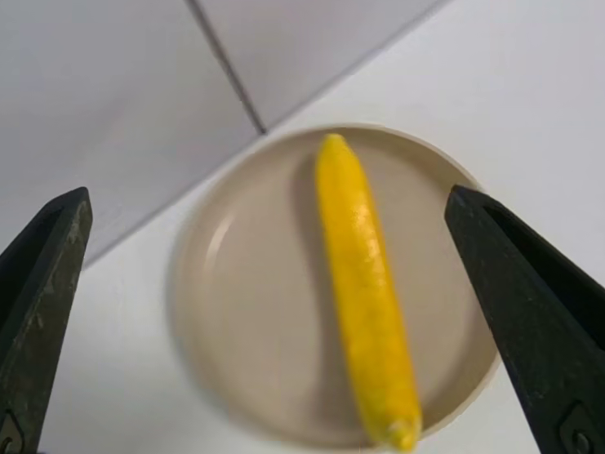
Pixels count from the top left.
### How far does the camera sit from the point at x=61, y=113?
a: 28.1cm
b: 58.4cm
a

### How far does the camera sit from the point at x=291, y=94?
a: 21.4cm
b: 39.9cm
b

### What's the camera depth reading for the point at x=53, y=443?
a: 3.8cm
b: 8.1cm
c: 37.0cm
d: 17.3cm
c

